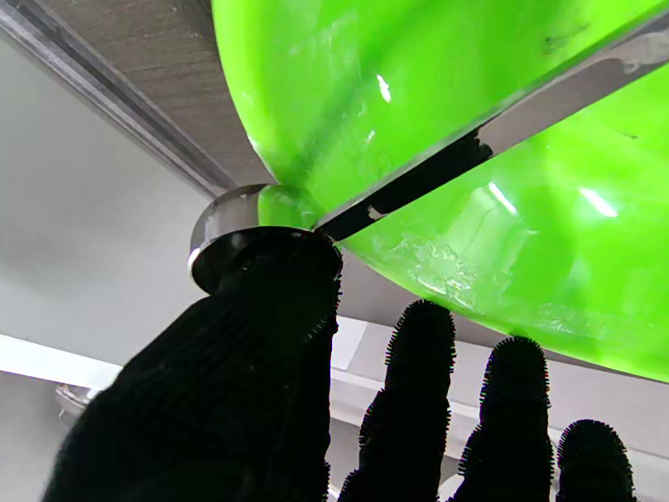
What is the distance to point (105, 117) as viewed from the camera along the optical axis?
0.598 feet

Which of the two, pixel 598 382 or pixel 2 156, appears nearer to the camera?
pixel 2 156

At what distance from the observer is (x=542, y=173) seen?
131mm

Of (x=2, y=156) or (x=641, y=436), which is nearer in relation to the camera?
(x=2, y=156)

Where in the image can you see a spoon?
(555, 99)

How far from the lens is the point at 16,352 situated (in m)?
0.18

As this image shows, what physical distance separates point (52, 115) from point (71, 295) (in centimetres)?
6.2

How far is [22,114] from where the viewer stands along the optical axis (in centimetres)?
15.5

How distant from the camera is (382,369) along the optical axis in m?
0.44

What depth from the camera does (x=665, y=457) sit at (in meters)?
0.30

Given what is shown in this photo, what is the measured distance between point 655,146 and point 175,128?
19.3 centimetres

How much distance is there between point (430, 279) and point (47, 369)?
16.3 cm

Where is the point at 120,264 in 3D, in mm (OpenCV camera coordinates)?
(-79, 5, 175)

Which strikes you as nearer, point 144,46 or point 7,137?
point 7,137

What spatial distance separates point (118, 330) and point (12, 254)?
0.04 metres

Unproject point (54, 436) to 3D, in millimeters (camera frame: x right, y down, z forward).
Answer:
(-336, 224, 559)

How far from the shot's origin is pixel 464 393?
38.8cm

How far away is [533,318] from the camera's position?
0.470 feet
